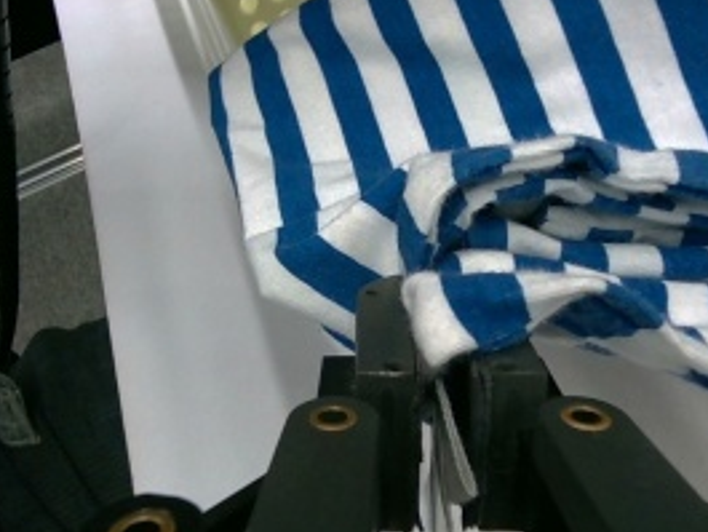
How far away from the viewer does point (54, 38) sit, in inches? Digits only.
53.6

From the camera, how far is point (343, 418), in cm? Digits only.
7.1

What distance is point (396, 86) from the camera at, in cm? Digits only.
15.9

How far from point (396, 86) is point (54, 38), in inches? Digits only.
57.7

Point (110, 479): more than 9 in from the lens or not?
Yes.

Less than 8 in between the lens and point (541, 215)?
Yes.

